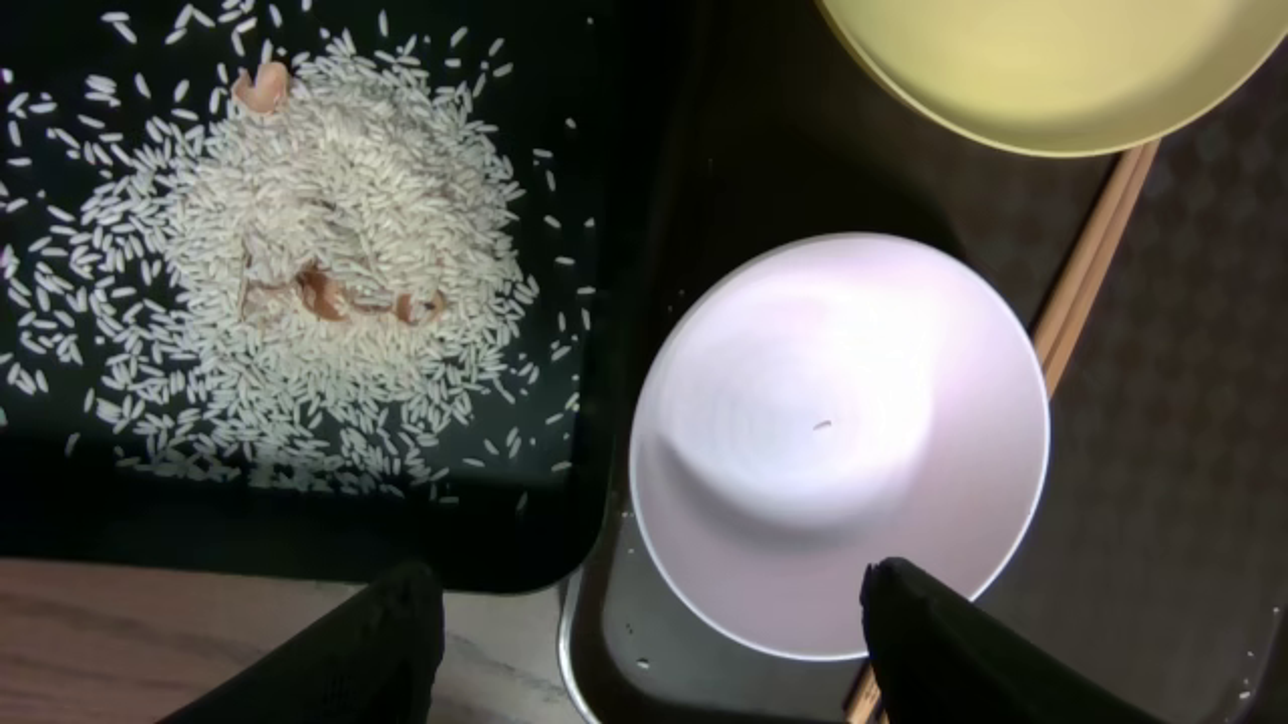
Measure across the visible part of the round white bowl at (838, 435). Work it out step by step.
True span ≈ 11.9 cm
Opposite edges: (646, 541), (1029, 343)
Span in pixels = √((1029 - 646)² + (541 - 343)²) = 431 px
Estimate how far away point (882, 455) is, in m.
0.23
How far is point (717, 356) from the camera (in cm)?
21.3
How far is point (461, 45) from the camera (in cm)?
19.4
